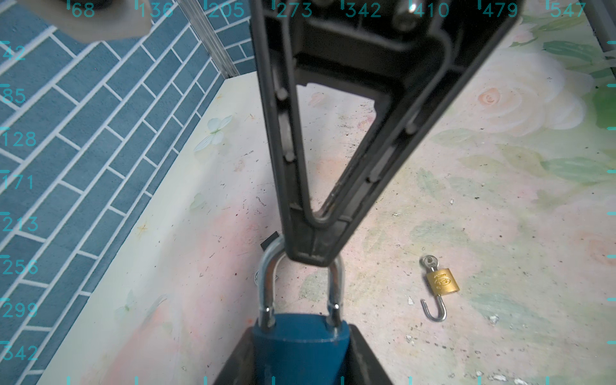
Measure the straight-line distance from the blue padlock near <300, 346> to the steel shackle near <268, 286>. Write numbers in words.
twenty-four millimetres

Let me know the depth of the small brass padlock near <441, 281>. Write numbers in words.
two hundred two millimetres

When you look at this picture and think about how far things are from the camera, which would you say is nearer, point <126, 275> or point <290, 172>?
point <290, 172>

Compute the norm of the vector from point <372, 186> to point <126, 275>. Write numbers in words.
four hundred eighty-two millimetres

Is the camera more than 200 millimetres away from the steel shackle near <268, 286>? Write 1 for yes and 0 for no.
0

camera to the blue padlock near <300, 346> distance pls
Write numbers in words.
seventy-nine millimetres

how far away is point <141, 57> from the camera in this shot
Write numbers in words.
four hundred seventy-five millimetres

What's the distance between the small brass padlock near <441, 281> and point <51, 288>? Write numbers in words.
six hundred two millimetres

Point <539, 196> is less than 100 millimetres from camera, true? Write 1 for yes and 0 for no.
0

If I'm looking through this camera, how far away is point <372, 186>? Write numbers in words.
sixty-seven millimetres

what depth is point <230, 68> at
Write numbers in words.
six hundred fifty-nine millimetres

